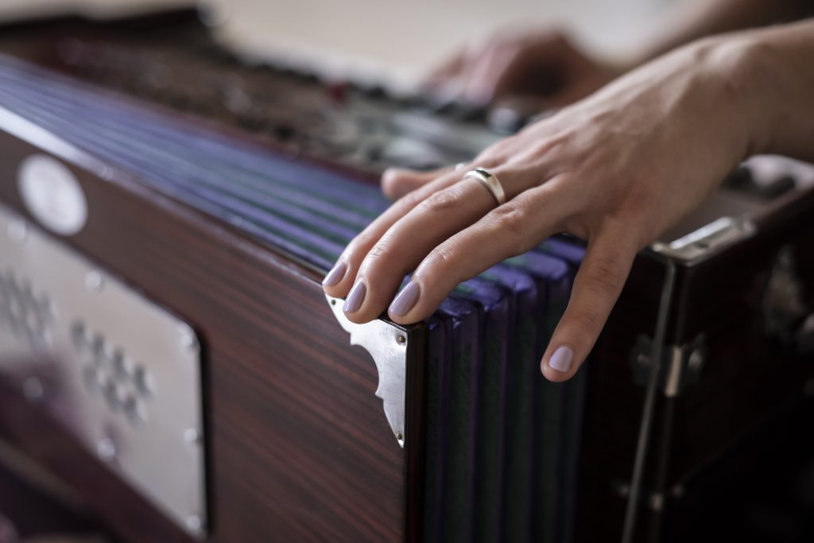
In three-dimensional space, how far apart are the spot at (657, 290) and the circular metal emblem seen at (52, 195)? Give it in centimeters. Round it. approx. 26 centimeters
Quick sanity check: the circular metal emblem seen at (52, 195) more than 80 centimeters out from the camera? no
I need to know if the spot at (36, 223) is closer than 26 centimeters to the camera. no
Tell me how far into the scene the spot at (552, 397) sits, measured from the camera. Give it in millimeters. approx. 454 millimeters
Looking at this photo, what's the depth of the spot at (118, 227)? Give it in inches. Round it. approx. 20 inches
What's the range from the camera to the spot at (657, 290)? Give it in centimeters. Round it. approx. 44 centimeters
